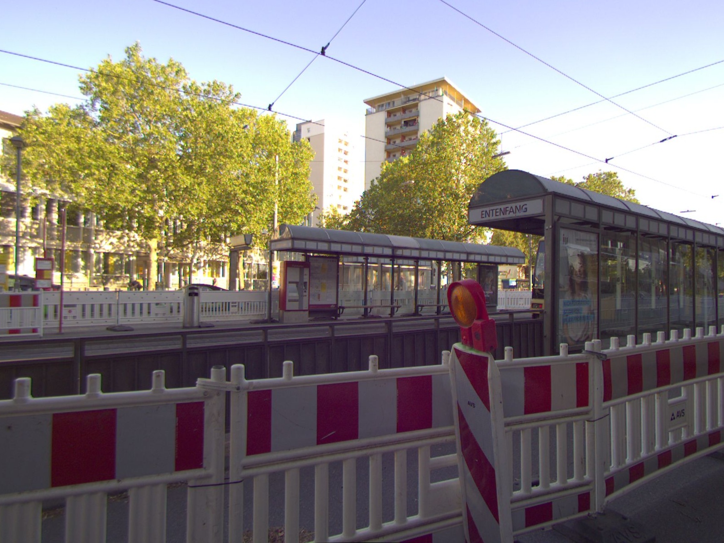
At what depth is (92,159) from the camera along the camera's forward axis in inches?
1060

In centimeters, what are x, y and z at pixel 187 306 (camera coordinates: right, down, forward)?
(-492, 94, 1267)

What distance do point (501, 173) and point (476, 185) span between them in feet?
1.64

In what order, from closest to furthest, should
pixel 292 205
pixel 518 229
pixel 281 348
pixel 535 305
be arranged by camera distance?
pixel 535 305
pixel 518 229
pixel 281 348
pixel 292 205

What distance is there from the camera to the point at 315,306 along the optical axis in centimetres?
1573

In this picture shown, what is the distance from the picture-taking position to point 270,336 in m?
11.7

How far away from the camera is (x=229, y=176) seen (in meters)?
36.8

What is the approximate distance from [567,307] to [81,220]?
40.6m

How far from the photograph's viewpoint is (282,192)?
39462 mm

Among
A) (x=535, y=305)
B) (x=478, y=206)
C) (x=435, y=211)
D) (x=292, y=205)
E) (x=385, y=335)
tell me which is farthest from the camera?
(x=435, y=211)

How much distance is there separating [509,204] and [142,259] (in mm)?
39614

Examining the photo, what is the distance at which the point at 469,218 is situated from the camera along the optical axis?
773 cm

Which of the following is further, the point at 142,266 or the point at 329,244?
the point at 142,266

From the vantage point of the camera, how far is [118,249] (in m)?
39.8

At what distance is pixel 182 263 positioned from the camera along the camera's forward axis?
4846 centimetres

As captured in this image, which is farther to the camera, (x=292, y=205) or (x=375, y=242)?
(x=292, y=205)

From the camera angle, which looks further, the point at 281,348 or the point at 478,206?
the point at 281,348

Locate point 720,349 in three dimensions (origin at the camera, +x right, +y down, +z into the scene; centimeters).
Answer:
(301, 63, 368)

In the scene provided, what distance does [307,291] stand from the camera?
1560cm

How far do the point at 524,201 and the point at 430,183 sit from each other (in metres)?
36.2

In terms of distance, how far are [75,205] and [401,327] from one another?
1107 inches

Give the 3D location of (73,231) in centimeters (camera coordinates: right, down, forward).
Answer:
(-2345, -312, 3668)

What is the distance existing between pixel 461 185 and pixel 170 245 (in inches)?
1074
